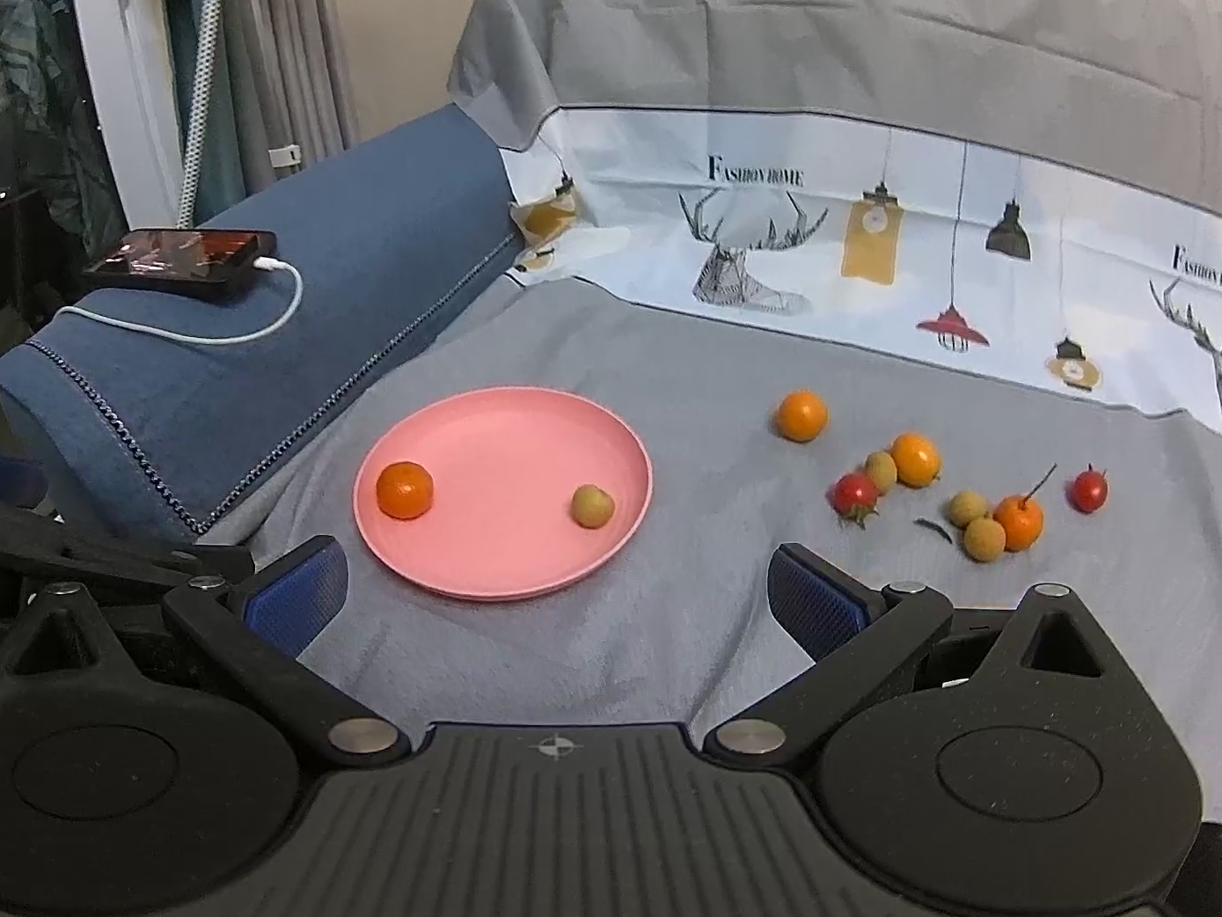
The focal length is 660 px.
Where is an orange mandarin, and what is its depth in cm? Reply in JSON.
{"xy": [405, 488], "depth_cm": 42.8}
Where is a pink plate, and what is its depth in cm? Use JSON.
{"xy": [478, 576], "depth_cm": 39.5}
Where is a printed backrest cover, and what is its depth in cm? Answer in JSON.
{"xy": [874, 224], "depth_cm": 66.9}
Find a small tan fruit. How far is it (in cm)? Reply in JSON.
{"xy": [592, 506], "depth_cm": 41.9}
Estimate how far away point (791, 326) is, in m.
0.617
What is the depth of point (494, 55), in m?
0.751
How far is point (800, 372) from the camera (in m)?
0.558
